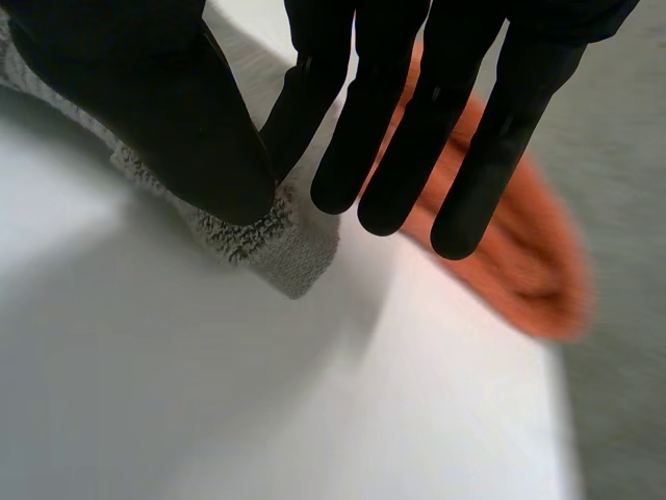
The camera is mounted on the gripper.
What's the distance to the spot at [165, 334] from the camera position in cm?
approximately 13.1 centimeters
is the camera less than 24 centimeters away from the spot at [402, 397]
yes
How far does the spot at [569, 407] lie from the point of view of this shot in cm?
approximately 80.6 centimeters
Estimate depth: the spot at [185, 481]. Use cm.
approximately 11.1 centimeters
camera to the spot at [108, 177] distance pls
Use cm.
approximately 15.1 centimeters
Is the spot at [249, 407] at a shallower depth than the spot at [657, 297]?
yes
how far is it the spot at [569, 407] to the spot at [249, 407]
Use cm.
approximately 88.0 centimeters
